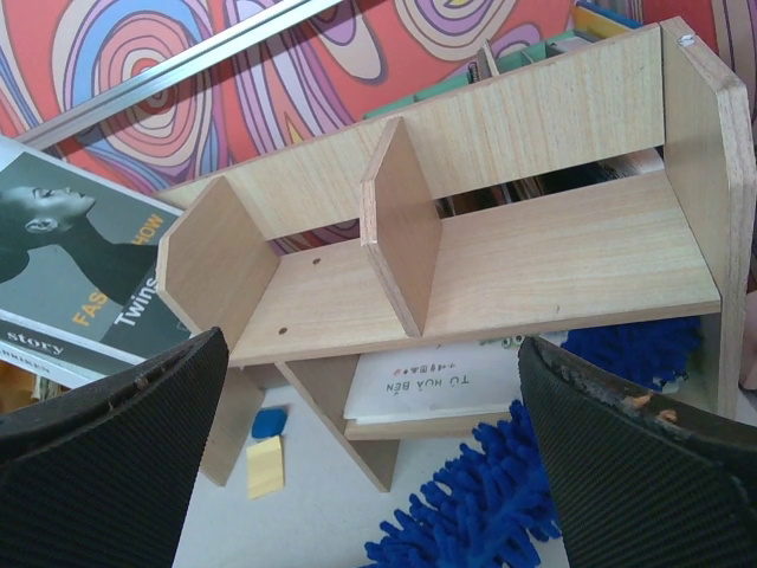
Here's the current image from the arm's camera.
**Q: lateral offset of the bookshelf at (651, 245) from the end effector's fingertips. (Unit: cm)**
18.4 to the right

**would 20 cm of forward travel leave the gripper short of the bookshelf at (651, 245)
Return a boolean.**
false

